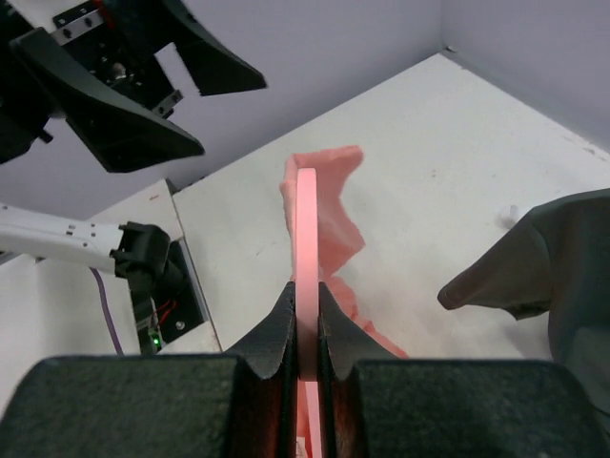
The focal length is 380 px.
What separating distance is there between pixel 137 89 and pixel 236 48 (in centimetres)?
47.9

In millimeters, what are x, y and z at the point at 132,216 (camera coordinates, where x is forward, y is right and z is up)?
(796, -384, 40)

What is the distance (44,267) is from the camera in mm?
780

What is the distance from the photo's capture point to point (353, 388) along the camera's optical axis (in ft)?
0.132

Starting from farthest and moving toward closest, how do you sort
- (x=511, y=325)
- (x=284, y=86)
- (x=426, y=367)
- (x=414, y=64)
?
(x=414, y=64)
(x=284, y=86)
(x=511, y=325)
(x=426, y=367)

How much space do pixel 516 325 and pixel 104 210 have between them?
2.707 feet

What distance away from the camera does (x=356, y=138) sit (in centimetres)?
77.8

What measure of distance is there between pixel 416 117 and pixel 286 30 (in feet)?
1.033

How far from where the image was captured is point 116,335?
640 millimetres

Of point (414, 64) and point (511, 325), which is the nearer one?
point (511, 325)

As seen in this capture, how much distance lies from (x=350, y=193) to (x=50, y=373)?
676 millimetres

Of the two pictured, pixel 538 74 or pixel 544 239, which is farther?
pixel 538 74

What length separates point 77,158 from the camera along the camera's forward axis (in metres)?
0.732

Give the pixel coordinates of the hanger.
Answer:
(305, 230)

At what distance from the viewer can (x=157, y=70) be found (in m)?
0.320

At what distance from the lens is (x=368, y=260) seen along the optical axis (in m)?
0.606

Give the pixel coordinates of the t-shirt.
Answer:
(334, 204)

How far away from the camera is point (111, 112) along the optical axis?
24.8cm

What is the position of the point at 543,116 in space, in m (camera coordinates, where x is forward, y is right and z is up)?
(0.686, 0.428, 0.218)
